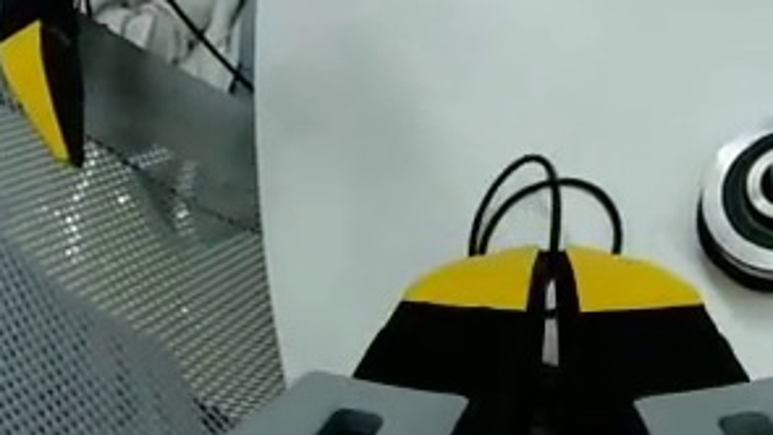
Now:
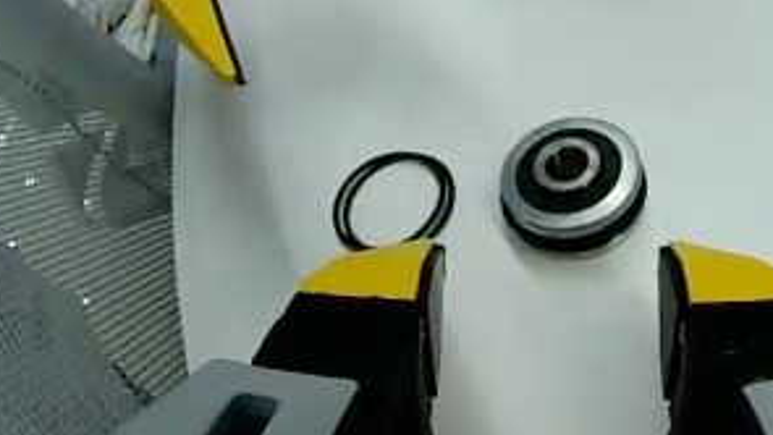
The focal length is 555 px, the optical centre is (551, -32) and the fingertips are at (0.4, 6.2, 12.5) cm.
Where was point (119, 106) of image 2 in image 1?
[190, 138]
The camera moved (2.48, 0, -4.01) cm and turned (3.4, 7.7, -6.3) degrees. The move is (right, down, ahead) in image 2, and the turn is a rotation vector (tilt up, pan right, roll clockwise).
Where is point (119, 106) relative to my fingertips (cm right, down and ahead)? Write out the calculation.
In image 1: (190, 138)
Lens distortion: too large to triangulate
Estimated depth ≈ 22.7 cm
Right of the camera ≈ -23.5 cm
Down from the camera ≈ 7.4 cm
Offset = (right, down, depth) − fingertips = (-23.5, 7.4, 22.7) − (0.4, 6.2, 12.5) = (-23.9, 1.2, 10.2) cm
Is that point where the fingertips would close? no
